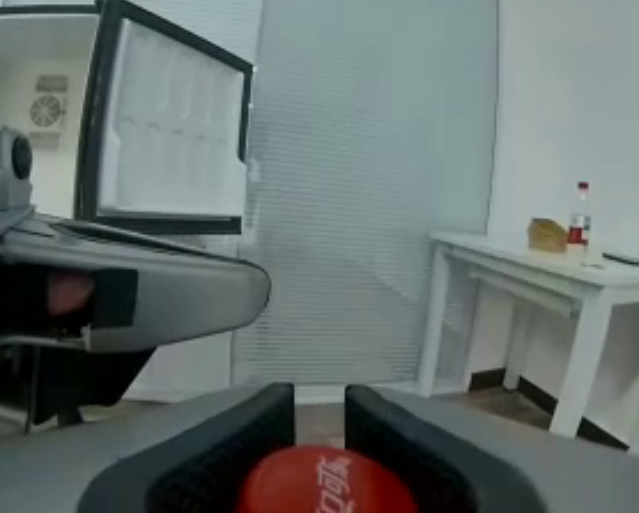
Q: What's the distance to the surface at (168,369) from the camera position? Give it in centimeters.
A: about 128.8 centimeters
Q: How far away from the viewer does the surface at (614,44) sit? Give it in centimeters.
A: about 91.4 centimeters
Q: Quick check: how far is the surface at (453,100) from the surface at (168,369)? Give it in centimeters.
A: about 159.7 centimeters
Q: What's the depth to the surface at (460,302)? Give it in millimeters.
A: about 1482 millimeters
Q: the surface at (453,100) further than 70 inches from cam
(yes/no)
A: no
